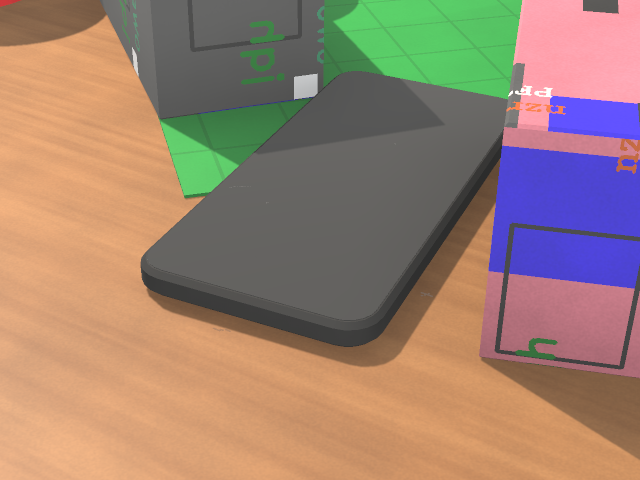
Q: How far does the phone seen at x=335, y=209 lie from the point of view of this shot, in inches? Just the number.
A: 12.7
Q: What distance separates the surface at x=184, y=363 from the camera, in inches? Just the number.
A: 10.9
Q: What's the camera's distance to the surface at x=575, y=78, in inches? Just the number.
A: 10.4
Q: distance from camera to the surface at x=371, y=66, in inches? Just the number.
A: 17.0
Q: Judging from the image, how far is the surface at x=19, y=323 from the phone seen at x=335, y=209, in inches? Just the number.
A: 3.8
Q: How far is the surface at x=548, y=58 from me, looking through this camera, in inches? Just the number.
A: 10.8
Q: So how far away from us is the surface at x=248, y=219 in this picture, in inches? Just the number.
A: 12.5
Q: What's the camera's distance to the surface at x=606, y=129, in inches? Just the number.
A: 9.5
